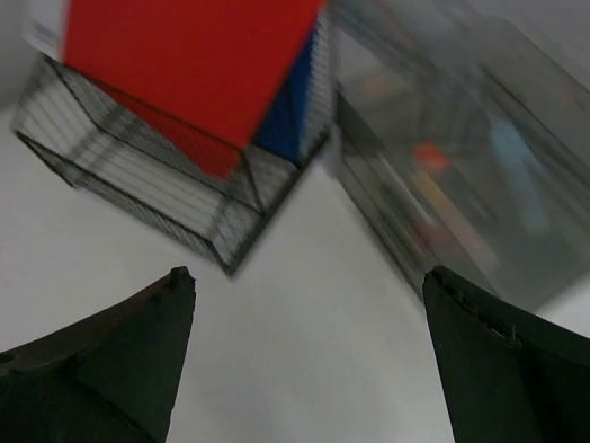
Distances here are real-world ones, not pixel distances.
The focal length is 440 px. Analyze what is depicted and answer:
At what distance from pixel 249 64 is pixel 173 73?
0.078 metres

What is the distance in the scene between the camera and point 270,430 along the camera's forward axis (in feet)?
1.342

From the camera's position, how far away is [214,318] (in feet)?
1.520

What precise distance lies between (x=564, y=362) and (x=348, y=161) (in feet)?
1.294

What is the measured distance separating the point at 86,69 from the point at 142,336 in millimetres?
400

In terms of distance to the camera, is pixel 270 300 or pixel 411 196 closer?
pixel 411 196

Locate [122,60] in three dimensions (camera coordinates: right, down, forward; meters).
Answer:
(-0.156, -0.145, 0.399)

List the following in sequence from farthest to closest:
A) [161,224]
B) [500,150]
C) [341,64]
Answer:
[341,64]
[161,224]
[500,150]

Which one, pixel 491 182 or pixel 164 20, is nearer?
pixel 164 20

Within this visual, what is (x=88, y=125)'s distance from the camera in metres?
0.605

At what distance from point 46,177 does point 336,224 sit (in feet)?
1.224

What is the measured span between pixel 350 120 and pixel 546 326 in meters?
0.328

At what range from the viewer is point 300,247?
49.1 centimetres

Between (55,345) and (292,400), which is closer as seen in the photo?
(55,345)

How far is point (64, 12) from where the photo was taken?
0.397 metres

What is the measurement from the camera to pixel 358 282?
0.466 metres

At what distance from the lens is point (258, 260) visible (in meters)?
0.489

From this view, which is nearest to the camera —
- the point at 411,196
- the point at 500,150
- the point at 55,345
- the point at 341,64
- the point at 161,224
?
the point at 55,345

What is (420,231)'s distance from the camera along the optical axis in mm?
365

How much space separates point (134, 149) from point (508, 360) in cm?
56.6

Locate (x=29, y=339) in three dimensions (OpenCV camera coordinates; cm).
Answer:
(-27.5, 12.2, 47.1)

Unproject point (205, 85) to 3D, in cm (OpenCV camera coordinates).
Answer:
(-7.5, -11.5, 37.2)

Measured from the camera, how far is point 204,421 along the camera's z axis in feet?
1.371
